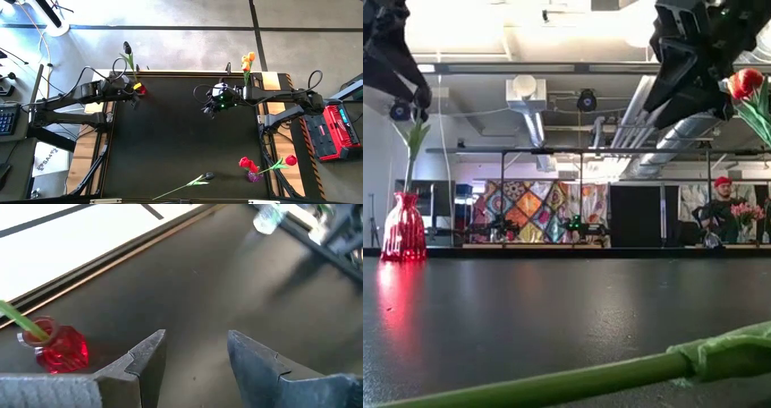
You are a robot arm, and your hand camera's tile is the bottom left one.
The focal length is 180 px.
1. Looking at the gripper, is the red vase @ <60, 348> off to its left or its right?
left
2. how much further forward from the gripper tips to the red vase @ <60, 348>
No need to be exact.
approximately 0.11 m
